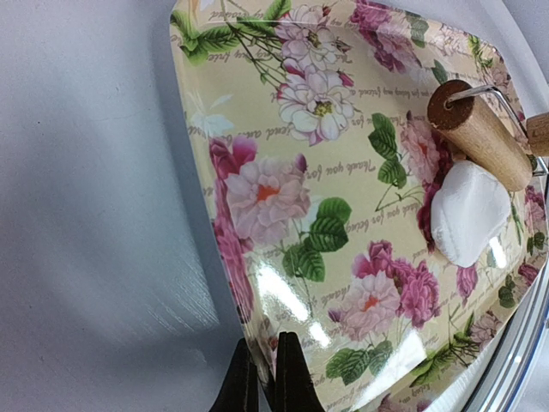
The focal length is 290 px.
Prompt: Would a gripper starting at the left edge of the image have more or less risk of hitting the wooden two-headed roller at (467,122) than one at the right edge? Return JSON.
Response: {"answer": "less"}

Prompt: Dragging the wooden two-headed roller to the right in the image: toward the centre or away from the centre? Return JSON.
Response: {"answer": "away from the centre"}

